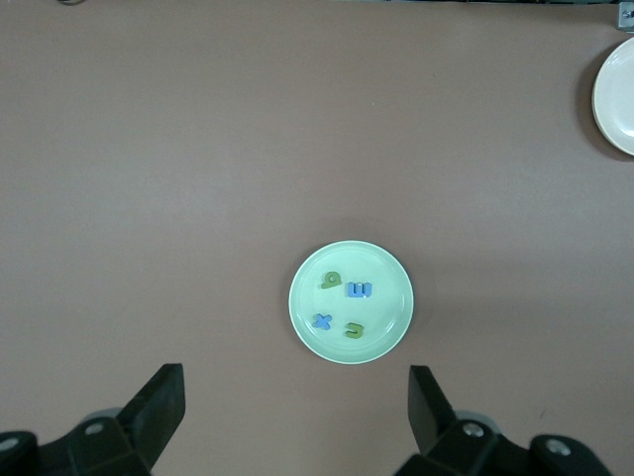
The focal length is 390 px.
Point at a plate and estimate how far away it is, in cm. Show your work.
Location: (351, 297)
Edge pixels: (289, 302), (412, 302)
Apparent size = 412 − 289 = 123 px
True size ≈ 19.8 cm
Depth = focal length × true size / apparent size = 390 × 19.8 / 123 = 62.8 cm
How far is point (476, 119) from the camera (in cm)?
63.3
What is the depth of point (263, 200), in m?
0.631
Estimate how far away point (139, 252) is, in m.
0.632
